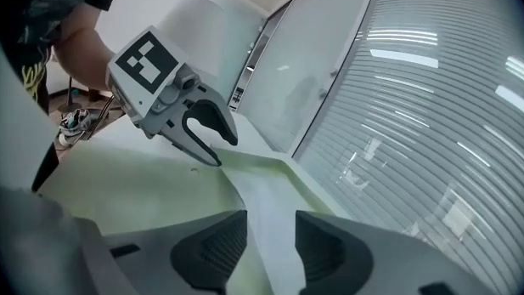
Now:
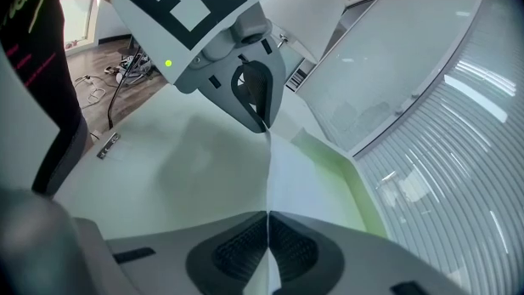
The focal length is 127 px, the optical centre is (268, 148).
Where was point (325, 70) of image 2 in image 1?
[258, 81]
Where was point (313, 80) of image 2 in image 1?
[250, 92]
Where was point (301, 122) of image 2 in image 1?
hidden
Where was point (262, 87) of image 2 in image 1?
moved
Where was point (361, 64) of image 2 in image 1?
[284, 66]
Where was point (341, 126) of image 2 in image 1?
[279, 128]
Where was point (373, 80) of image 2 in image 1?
[296, 77]
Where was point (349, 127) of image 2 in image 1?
[286, 127]
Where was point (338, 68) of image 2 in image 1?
[267, 76]
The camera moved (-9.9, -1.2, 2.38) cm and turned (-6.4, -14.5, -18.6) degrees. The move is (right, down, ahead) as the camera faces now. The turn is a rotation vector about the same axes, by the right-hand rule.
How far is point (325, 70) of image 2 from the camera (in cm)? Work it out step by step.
Same point in image 1: (258, 81)
Lens distortion: too large to triangulate
Depth: about 83.9 cm
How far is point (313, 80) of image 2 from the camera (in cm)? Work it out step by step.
Same point in image 1: (250, 92)
Lens distortion: too large to triangulate
Depth: about 93.9 cm
